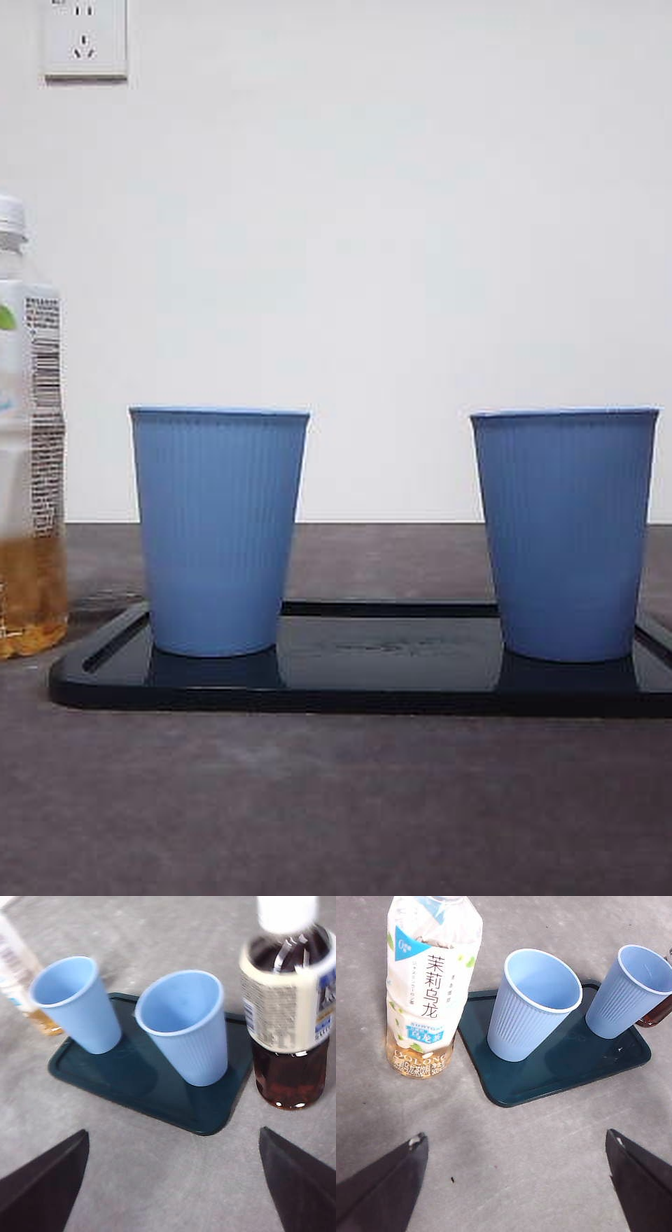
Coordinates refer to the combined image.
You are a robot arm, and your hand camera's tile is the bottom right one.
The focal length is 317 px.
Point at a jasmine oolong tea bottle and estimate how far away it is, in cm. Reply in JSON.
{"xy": [429, 986], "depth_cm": 22.3}
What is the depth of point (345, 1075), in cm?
30.8
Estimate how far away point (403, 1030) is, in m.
0.268
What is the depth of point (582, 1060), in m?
0.414
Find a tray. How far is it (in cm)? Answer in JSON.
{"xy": [568, 1064], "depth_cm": 40.2}
